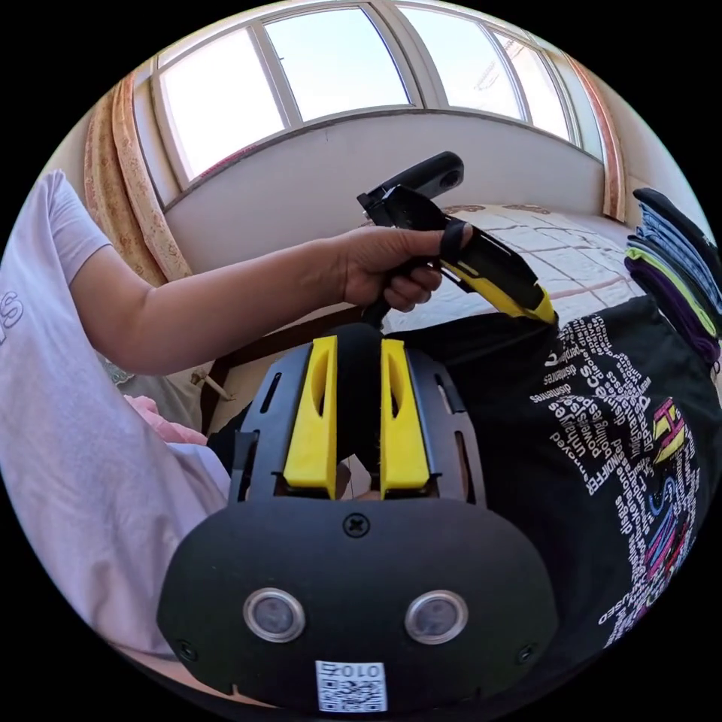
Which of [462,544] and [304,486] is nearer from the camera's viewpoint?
[462,544]

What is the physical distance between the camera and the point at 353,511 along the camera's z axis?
1.88 inches

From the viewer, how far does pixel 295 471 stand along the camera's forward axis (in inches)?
2.41

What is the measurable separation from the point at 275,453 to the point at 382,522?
1.64 inches

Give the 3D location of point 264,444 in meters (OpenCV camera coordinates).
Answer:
(-0.034, 0.027, 0.068)

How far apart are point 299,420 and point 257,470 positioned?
0.078 ft

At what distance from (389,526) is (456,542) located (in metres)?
0.018

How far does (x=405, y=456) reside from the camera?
0.066 m

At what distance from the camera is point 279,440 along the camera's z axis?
69 millimetres

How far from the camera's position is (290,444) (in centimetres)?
6.9

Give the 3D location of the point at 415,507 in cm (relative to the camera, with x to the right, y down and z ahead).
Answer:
(1.5, 3.7, 4.8)

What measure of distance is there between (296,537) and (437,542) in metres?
0.036

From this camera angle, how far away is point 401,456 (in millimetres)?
66

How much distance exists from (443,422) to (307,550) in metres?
0.062

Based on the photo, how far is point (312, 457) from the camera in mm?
65

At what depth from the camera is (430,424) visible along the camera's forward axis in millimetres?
75

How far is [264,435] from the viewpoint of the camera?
0.231ft

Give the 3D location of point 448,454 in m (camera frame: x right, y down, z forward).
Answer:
(0.031, 0.030, 0.066)
